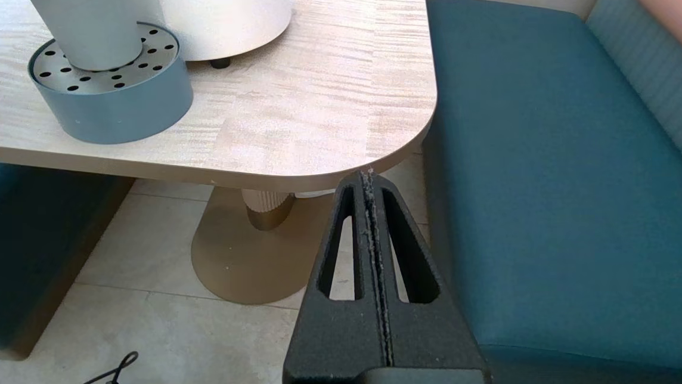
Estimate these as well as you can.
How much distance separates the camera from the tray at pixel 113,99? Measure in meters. Approximately 0.288 meters
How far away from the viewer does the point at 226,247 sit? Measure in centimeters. Approximately 106.5 centimeters
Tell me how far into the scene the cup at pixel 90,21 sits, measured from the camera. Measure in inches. Approximately 10.9 inches
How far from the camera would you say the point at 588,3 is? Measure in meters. Approximately 1.224 meters
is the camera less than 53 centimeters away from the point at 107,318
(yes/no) No
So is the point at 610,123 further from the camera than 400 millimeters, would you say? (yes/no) Yes
